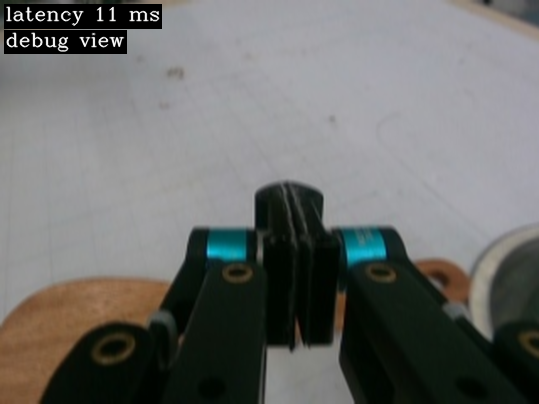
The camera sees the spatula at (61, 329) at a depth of 0.162 metres.
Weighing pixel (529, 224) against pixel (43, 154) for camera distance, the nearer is pixel (529, 224).
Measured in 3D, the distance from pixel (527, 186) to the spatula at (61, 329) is 0.273 metres.
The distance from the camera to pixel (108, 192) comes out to 0.232 metres.
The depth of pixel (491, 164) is 0.248 metres.
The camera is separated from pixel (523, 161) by 0.250 metres.
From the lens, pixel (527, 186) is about 0.234 metres away.
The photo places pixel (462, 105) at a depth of 0.296 metres.
